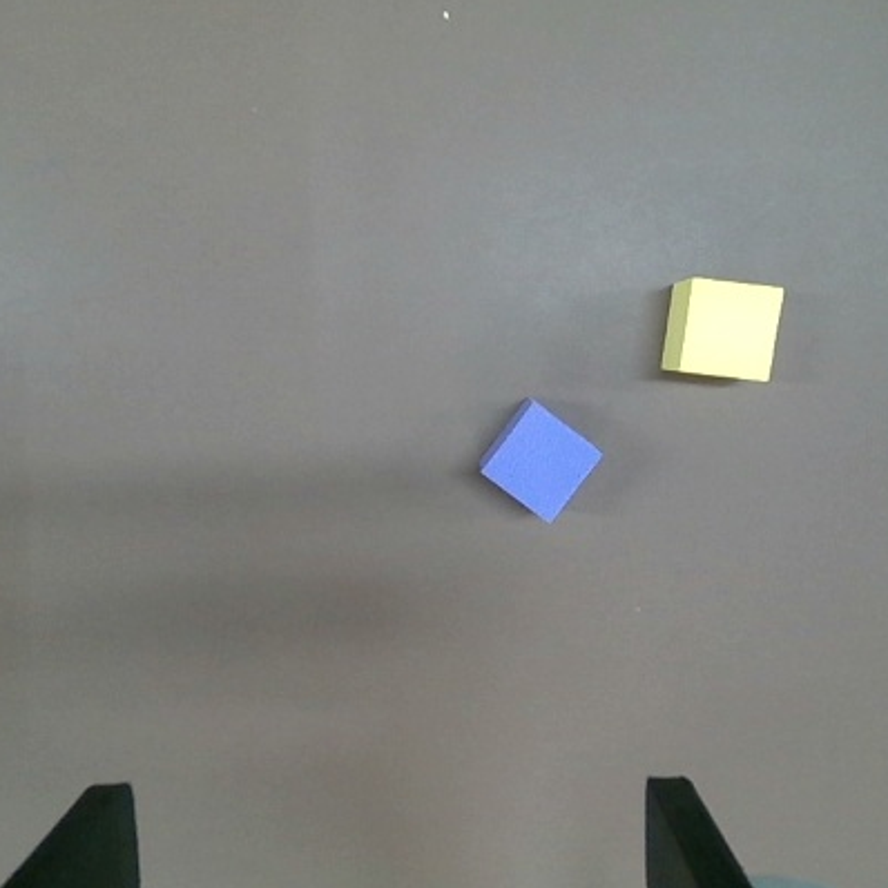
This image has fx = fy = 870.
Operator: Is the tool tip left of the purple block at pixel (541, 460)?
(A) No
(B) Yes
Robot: B
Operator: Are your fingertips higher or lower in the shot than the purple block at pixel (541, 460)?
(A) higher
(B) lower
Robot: B
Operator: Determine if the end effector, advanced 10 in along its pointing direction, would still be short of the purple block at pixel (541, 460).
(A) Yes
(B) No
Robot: A
